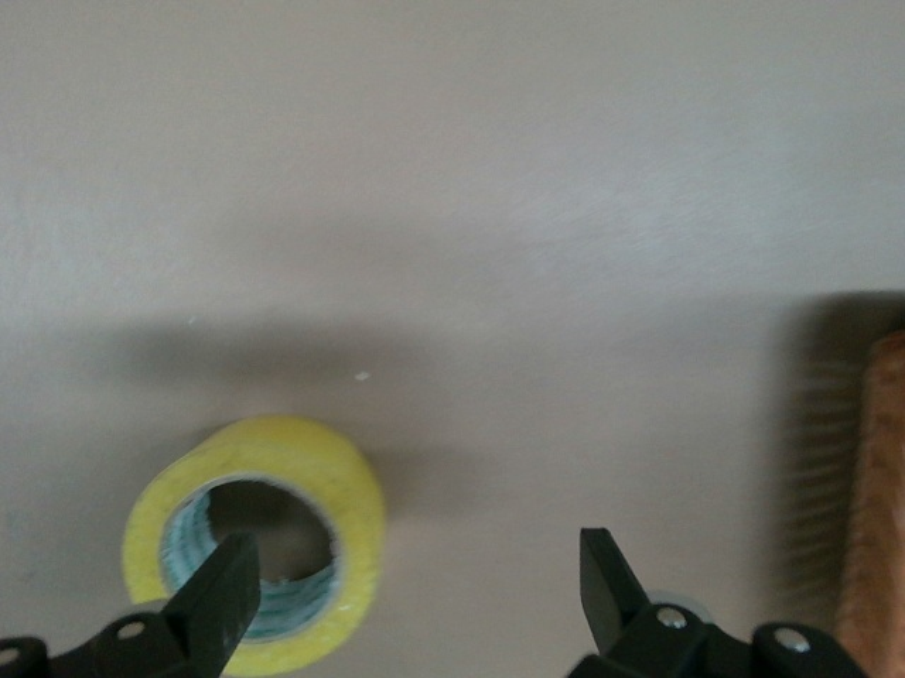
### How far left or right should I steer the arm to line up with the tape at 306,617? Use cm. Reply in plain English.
In the left-right direction, the tape at 306,617 is displaced from the claw by 5.8 centimeters left.

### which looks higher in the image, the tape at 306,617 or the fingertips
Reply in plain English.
The fingertips are higher in the image.

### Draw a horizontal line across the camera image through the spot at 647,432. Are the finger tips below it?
Yes.

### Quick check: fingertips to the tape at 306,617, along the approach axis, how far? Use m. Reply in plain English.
Counting only the direction the gripper points, the tape at 306,617 is ahead of the jaw tips by 0.079 meters.

